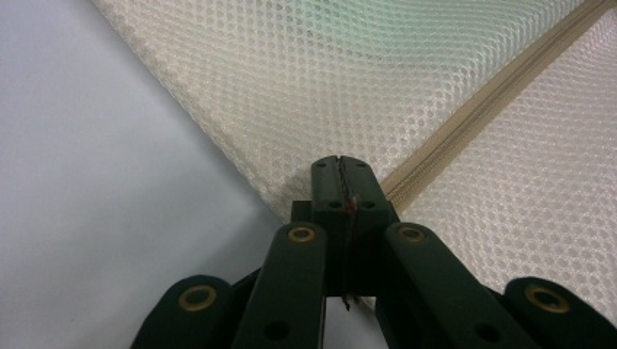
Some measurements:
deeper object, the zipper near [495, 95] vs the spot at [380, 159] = zipper near [495, 95]
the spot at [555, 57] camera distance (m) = 0.159
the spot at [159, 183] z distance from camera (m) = 0.113
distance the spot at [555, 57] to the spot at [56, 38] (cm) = 23.0
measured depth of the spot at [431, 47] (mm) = 146
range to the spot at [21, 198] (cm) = 10.5
